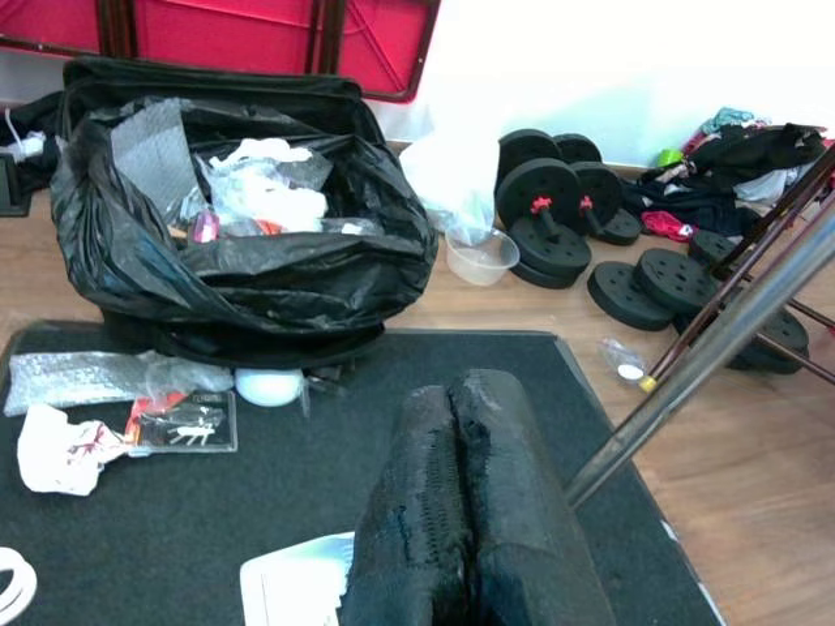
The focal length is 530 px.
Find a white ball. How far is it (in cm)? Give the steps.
Location: (269, 386)
Opposite edges: (236, 388), (303, 388)
Apparent span = 303 - 236 = 67 px
True span ≈ 8.8 cm
Distance = focal length · true span / apparent span = 530 · 8.8 / 67 = 69.6 cm
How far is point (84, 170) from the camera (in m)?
0.61
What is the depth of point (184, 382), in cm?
69.0
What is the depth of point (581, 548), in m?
0.07
